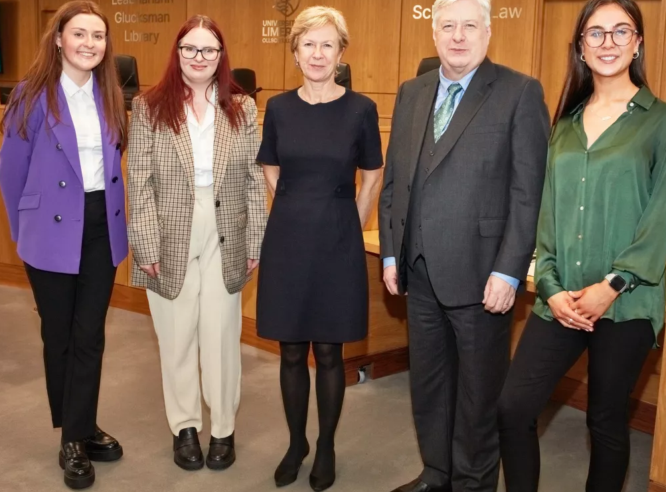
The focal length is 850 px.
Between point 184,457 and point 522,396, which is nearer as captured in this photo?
point 522,396

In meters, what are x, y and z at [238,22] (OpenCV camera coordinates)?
(-1.06, -2.52, 9.47)

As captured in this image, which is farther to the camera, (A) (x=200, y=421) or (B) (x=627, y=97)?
(A) (x=200, y=421)

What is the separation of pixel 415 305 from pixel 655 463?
100 cm

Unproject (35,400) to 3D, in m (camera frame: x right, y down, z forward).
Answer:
(-1.38, 0.72, 3.95)

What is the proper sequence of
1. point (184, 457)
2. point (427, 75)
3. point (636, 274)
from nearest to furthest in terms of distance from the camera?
point (636, 274) < point (427, 75) < point (184, 457)

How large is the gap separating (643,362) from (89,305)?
6.25 ft

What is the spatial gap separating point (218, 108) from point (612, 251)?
151cm

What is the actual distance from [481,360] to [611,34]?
3.48 ft

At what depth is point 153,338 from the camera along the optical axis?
4953mm

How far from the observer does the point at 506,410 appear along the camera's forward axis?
7.93 ft

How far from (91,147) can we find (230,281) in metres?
0.70

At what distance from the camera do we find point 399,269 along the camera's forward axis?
2.76 meters

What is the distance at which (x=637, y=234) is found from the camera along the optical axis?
7.38 ft

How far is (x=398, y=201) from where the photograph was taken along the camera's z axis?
271 centimetres

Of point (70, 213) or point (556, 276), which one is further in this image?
point (70, 213)

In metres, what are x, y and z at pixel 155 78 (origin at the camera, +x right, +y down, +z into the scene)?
(-2.15, -2.03, 10.23)

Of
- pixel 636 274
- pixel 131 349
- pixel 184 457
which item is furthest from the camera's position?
pixel 131 349

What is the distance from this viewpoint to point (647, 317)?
7.48ft

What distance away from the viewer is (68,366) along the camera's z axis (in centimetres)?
316

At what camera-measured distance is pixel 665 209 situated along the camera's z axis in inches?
87.3

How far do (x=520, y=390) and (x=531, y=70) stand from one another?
18.3ft

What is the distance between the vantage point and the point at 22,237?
3033mm
